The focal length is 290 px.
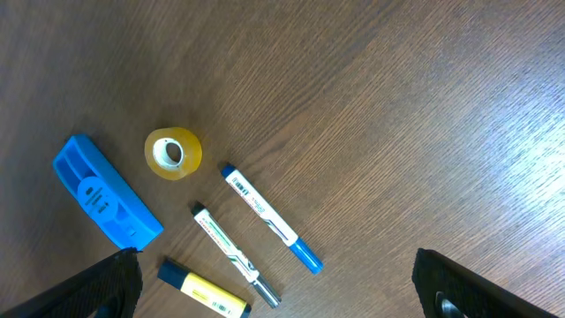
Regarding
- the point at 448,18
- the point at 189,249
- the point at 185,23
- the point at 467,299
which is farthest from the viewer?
the point at 189,249

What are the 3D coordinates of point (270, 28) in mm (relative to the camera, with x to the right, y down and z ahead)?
(-8, -117, 259)

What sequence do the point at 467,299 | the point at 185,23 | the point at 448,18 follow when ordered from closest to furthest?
the point at 467,299 → the point at 448,18 → the point at 185,23

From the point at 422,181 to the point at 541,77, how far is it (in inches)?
4.60

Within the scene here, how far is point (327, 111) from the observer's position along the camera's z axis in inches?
10.34

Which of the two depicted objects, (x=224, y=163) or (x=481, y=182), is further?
(x=224, y=163)

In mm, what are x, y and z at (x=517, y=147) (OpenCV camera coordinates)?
(194, -9, 231)

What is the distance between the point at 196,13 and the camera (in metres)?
0.273

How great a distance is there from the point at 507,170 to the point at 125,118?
374 mm

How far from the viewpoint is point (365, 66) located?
24.7 cm

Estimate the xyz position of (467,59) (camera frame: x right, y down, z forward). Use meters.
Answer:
(0.150, -0.079, 0.227)

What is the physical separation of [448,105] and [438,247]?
0.426 feet

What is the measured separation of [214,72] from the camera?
0.281 m

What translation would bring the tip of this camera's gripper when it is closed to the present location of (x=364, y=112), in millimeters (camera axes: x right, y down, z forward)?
(75, -75, 160)

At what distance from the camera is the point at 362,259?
0.932ft

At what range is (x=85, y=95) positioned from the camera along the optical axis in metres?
0.324

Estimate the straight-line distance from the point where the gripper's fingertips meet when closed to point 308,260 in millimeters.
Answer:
204

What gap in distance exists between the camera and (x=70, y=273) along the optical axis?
0.392 meters

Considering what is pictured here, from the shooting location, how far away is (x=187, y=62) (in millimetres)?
285

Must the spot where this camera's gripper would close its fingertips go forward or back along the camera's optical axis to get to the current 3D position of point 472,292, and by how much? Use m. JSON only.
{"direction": "back", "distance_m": 0.027}

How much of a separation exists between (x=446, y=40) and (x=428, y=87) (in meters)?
0.038

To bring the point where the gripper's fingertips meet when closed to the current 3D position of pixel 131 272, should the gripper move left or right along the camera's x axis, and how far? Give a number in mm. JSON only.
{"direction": "left", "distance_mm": 46}

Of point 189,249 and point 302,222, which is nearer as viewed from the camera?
point 302,222

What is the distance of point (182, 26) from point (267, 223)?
21.0 centimetres

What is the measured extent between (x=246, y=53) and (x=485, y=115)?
8.38 inches

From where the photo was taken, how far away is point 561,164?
0.227m

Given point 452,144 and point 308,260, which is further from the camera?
point 308,260
